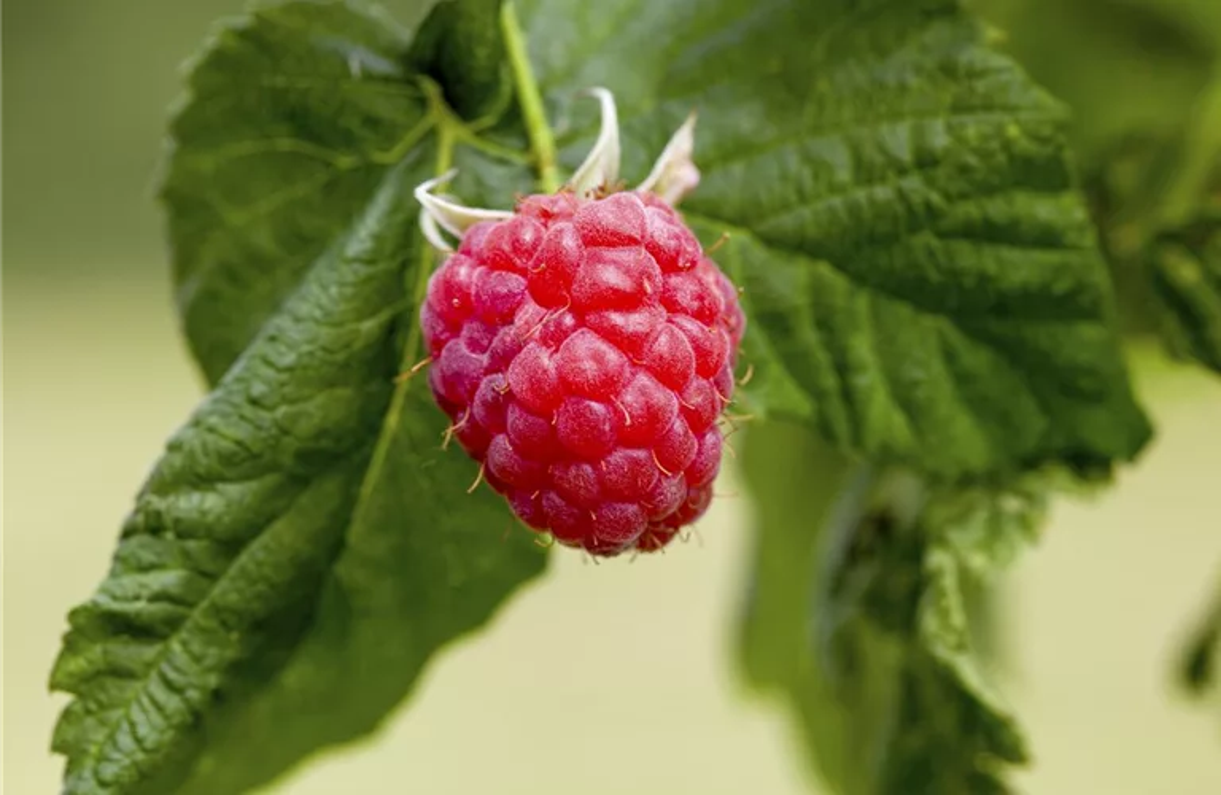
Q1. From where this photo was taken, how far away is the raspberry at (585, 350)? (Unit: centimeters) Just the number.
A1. 12

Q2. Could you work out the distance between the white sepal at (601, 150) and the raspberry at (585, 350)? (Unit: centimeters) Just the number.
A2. 2

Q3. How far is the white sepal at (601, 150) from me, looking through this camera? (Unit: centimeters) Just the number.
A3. 14

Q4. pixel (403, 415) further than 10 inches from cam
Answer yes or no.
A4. no

